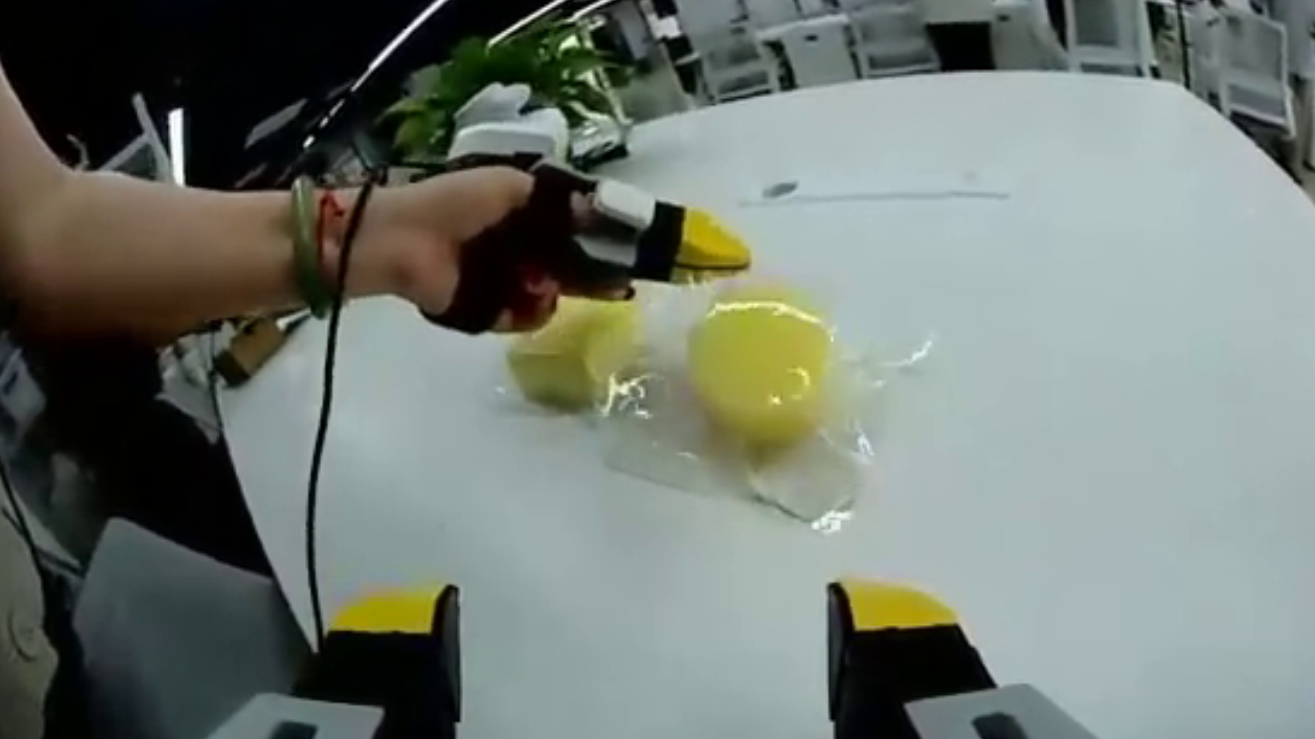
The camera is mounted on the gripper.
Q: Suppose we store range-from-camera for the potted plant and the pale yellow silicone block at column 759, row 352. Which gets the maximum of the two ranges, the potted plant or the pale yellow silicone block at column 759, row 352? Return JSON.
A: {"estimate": "the potted plant"}
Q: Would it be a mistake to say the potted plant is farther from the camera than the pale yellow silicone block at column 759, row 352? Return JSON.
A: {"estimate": "no"}
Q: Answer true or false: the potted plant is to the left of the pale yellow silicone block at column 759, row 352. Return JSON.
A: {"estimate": "true"}
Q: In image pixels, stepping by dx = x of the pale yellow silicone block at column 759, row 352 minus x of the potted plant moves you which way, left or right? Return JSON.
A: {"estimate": "right"}
